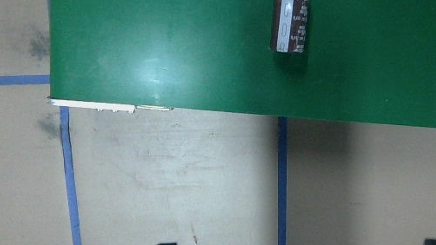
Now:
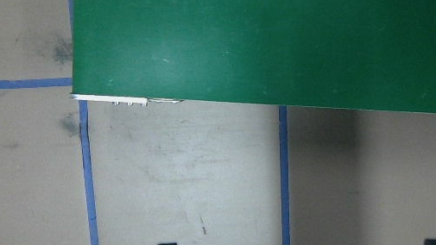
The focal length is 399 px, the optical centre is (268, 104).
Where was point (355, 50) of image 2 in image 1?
[365, 57]
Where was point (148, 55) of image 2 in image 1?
[135, 57]
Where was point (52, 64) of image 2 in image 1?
[28, 59]
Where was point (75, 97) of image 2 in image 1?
[53, 102]
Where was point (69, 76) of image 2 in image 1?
[47, 74]
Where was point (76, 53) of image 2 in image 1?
[54, 51]
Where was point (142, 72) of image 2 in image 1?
[127, 76]
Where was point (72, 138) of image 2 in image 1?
[52, 140]
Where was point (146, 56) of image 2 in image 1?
[132, 58]
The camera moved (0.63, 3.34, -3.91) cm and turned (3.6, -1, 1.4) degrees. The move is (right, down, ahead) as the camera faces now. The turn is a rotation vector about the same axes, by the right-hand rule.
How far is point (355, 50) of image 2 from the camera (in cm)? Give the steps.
In image 1: (365, 57)
Lens distortion: small
With the camera's turn undone = (365, 57) rotated by (-3.6, 1, -1.4) degrees = (371, 80)
Disparity in y = 80 - 50 = 30 px
Pixels from centre = 80 - 104 = -24 px
Depth = (focal length × move down - pixels from centre × move ahead) / disparity = (399 × 3.34 - (-24) × (-3.91)) / 30 = (1332.66 - 93.84) / 30 = 1238.82 / 30 = 41.3 cm
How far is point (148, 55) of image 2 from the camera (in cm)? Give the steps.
In image 1: (135, 57)
Lens distortion: small
With the camera's turn undone = (135, 57) rotated by (-3.6, 1, -1.4) degrees = (143, 86)
Disparity in y = 86 - 55 = 31 px
Pixels from centre = 86 - 104 = -18 px
Depth = (focal length × move down - pixels from centre × move ahead) / disparity = (399 × 3.34 - (-18) × (-3.91)) / 31 = (1332.66 - 70.38) / 31 = 1262.28 / 31 = 40.7 cm
